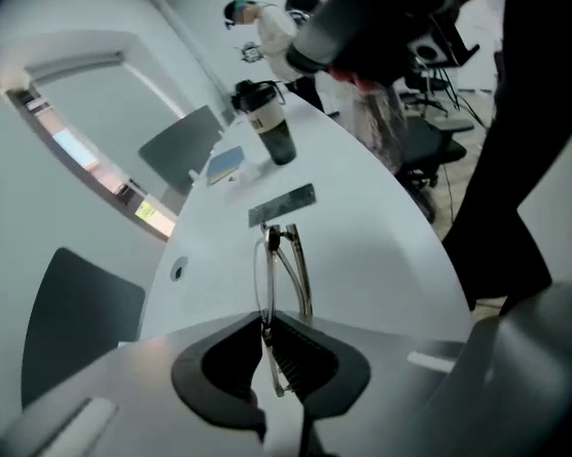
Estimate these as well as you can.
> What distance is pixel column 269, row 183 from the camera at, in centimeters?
36.8
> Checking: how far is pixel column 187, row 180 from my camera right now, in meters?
0.544
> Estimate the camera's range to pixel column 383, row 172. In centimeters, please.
26.4
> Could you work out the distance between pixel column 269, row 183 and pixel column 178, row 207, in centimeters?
55.0
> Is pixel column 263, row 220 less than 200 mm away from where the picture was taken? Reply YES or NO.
NO.
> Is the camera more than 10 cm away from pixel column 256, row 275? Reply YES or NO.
YES.
